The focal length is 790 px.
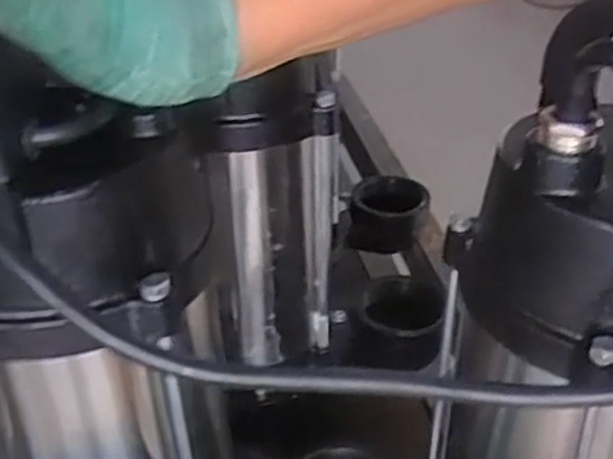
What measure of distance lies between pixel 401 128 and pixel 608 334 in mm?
1290

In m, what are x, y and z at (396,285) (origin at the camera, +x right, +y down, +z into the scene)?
(0.072, 0.045, 0.630)

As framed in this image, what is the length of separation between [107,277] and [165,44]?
87 mm

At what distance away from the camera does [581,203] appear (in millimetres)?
266

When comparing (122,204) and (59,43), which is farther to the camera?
(122,204)

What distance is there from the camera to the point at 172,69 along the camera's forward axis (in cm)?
29.6

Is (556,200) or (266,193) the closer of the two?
(556,200)

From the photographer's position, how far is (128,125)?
306 millimetres

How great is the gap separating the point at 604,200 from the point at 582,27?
0.08 metres

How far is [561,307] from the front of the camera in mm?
277

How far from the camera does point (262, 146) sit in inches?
17.37

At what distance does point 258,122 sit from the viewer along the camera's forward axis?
1.429ft

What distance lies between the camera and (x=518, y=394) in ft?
0.83

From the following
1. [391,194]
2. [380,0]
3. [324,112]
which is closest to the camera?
[380,0]

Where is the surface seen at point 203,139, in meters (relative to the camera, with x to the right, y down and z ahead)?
(-0.054, -0.047, 0.427)

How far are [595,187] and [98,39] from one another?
177 mm

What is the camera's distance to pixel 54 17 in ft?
0.85

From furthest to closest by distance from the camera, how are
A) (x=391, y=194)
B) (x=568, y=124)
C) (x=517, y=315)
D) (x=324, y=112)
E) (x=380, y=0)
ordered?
(x=391, y=194) → (x=324, y=112) → (x=380, y=0) → (x=517, y=315) → (x=568, y=124)

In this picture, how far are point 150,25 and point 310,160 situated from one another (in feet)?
0.65

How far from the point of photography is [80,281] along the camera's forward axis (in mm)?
291

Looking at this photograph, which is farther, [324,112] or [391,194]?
[391,194]

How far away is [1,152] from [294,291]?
0.28 meters

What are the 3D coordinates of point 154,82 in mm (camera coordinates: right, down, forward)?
(-55, -53, 294)
